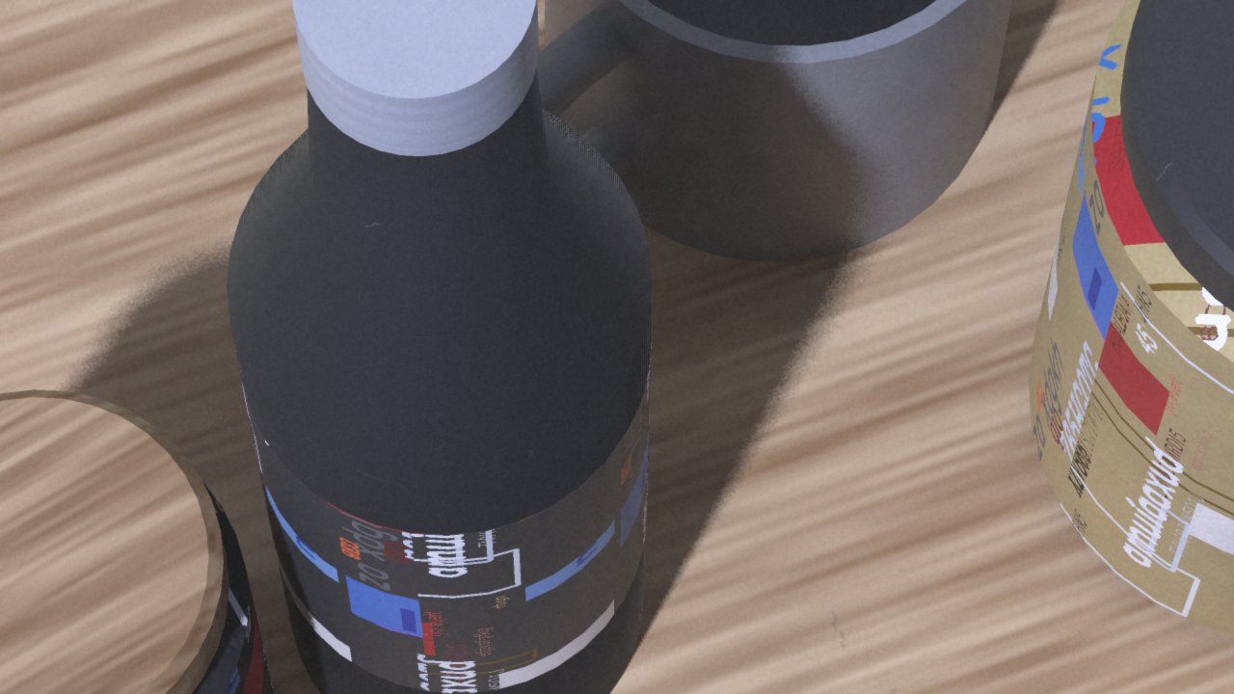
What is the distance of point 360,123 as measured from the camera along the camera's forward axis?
565 mm

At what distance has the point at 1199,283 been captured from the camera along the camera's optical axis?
2.189 feet

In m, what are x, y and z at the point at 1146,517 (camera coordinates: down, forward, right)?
(0.027, 0.739, 0.085)

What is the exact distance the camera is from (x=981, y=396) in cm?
78.8

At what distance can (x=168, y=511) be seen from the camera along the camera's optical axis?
673 mm

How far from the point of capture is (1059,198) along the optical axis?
802 millimetres

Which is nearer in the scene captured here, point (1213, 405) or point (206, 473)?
point (1213, 405)

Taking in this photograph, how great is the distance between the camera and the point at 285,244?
620 millimetres

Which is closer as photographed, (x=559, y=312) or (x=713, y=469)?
(x=559, y=312)

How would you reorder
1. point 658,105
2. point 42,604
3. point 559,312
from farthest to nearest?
point 658,105 > point 42,604 > point 559,312

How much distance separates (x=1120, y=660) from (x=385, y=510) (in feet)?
0.560

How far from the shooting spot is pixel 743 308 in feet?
2.605

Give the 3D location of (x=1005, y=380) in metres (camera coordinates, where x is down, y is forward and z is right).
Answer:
(0.006, 0.789, 0.067)

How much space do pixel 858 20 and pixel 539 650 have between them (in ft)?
0.497

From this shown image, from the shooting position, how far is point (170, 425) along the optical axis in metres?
0.786

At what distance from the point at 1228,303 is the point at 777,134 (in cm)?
11.0

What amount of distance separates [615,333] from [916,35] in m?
0.112
